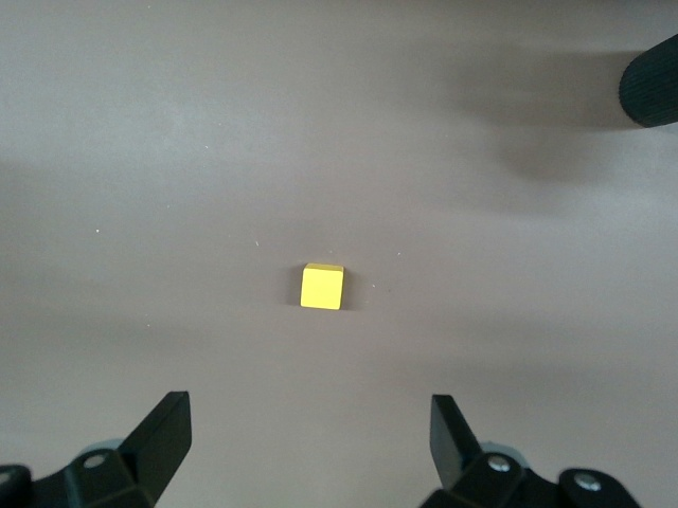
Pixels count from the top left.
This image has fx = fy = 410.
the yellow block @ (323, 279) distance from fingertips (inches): 13.6
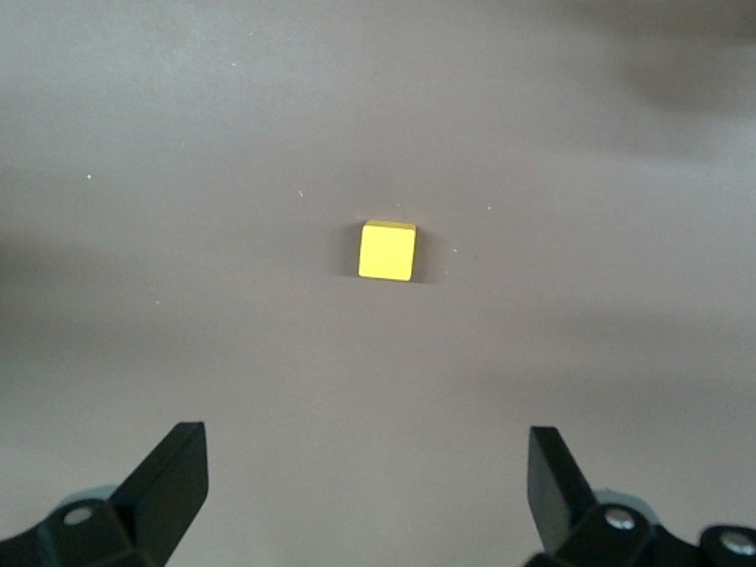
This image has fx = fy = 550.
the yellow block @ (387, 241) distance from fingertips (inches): 14.0
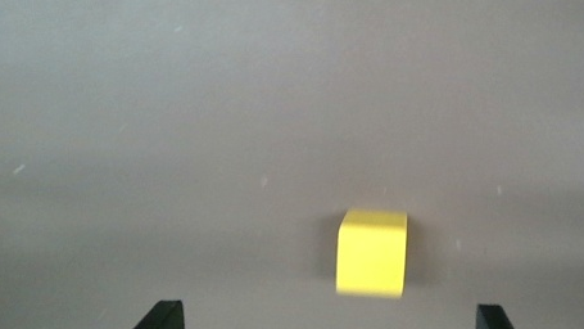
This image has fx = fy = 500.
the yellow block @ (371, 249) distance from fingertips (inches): 7.8
